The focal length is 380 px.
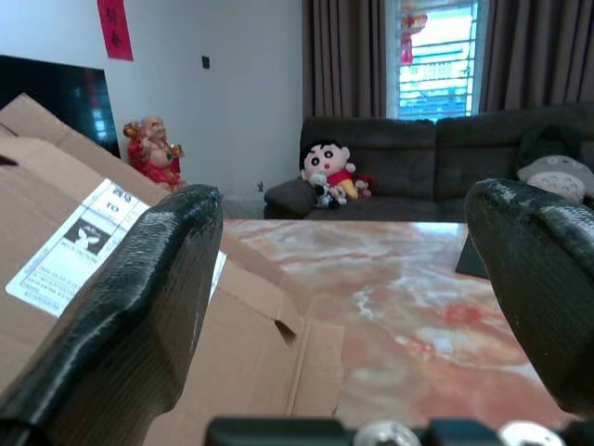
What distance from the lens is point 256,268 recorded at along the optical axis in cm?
30.9

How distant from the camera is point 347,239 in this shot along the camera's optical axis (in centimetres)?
64.8

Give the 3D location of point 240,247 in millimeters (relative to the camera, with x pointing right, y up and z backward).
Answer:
(-44, -25, -308)

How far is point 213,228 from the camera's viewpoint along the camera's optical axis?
0.293ft

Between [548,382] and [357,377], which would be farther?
[357,377]

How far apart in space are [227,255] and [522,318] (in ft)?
0.781

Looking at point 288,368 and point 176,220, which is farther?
point 288,368

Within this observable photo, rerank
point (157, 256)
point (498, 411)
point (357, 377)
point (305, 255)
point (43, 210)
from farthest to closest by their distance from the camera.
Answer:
point (305, 255)
point (357, 377)
point (498, 411)
point (43, 210)
point (157, 256)

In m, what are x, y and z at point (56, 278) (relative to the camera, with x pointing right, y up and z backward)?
(-0.125, -0.032, -0.197)

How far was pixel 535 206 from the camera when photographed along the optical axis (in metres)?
0.074

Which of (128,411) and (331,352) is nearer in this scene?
(128,411)

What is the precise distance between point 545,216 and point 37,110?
0.293 m

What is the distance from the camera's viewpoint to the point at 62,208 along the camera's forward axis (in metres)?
0.222

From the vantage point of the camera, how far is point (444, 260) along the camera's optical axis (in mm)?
531

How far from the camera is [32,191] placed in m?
0.216

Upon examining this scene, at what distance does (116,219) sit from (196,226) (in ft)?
0.633

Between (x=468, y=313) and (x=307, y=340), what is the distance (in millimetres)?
193

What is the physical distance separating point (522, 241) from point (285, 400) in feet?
0.727

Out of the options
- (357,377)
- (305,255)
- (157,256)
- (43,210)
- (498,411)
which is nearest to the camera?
(157,256)

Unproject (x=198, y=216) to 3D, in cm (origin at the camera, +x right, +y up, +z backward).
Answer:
(-2.0, 0.0, -7.7)

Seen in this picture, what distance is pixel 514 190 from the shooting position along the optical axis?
0.275 ft

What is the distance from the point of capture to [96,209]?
237 millimetres

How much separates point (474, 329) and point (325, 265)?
227mm
